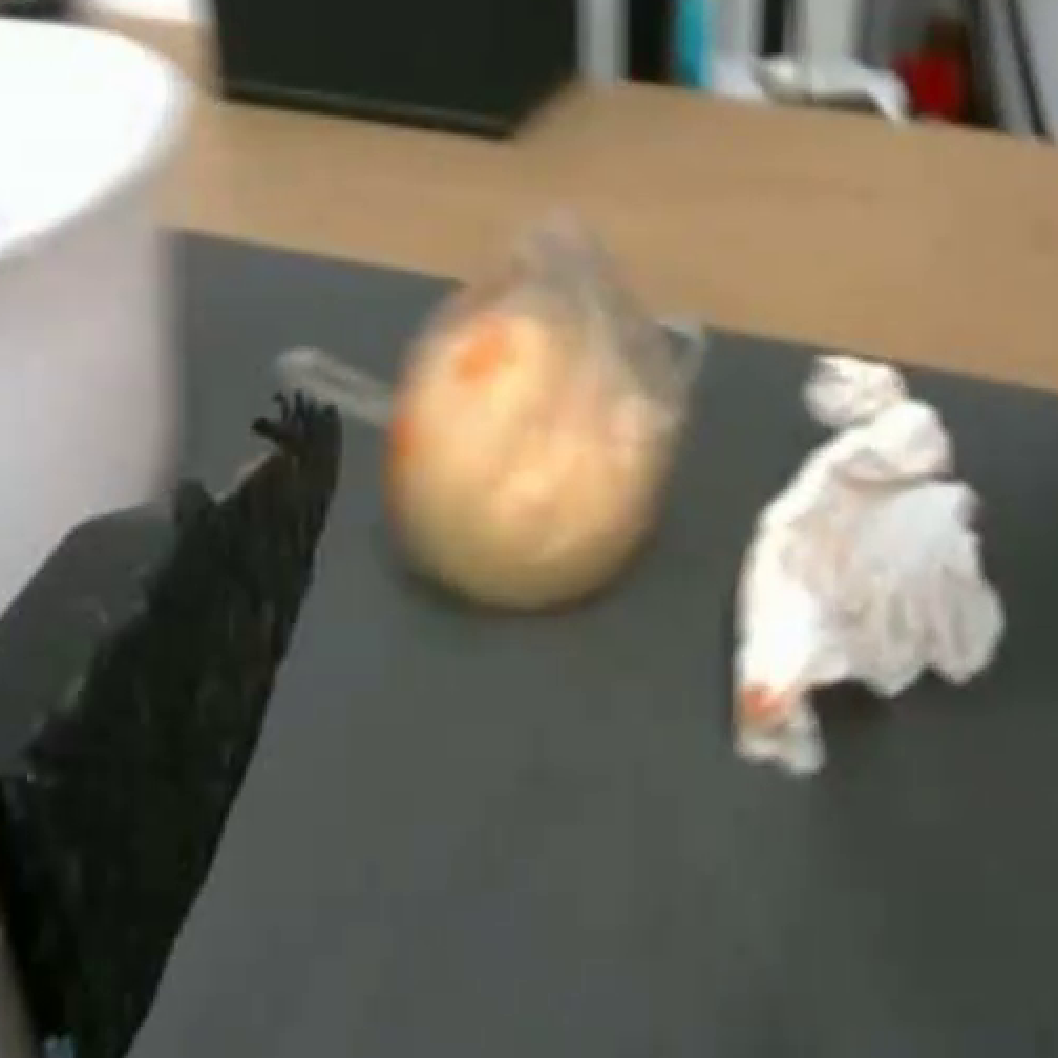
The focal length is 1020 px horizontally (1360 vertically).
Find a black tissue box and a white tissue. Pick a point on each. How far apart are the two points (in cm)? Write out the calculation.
Black tissue box: pixel (391, 5), depth ≈ 60.8 cm
White tissue: pixel (861, 578), depth ≈ 27.4 cm
Gap in the image plane ≈ 31.4 cm
Depth gap = 60.8 − 27.4 = 33.4 cm
Straight-line distance = √(gap in the image plane² + depth gap²) = √(31.4² + 33.4²) = 45.8 cm
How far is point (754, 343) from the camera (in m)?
0.418
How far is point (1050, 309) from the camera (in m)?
0.450
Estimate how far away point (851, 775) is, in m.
0.258
